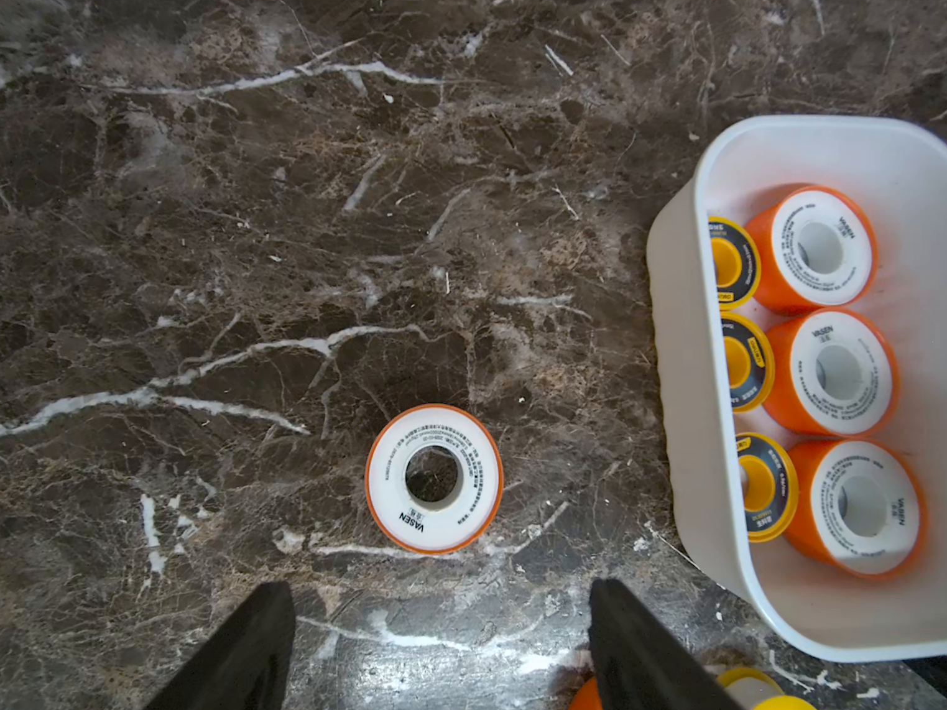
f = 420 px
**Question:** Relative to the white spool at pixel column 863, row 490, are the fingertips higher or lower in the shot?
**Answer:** lower

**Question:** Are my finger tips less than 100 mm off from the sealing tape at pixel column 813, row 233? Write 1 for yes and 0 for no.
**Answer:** 0

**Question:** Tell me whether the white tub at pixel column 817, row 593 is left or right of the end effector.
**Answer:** right

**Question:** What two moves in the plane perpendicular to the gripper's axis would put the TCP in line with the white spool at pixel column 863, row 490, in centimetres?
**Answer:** right by 24.3, down by 8.0

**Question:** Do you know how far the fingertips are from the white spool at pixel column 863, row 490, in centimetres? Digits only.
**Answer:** 28.2

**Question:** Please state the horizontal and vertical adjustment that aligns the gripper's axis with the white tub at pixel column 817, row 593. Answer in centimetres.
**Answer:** right by 20.7, down by 11.8

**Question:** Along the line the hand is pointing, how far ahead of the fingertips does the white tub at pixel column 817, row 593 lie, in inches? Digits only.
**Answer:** 3.4

